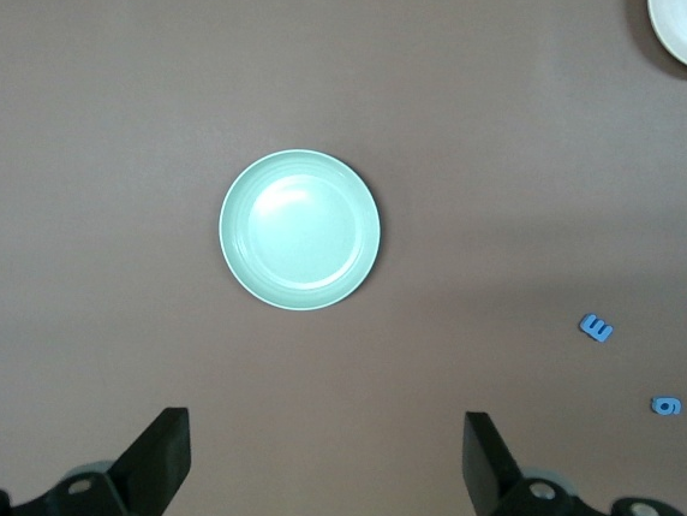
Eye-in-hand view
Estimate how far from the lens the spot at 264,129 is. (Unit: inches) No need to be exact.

23

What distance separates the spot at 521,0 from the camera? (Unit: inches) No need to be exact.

22

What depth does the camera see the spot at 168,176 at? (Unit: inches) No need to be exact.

24

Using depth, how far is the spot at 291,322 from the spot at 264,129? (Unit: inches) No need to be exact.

10

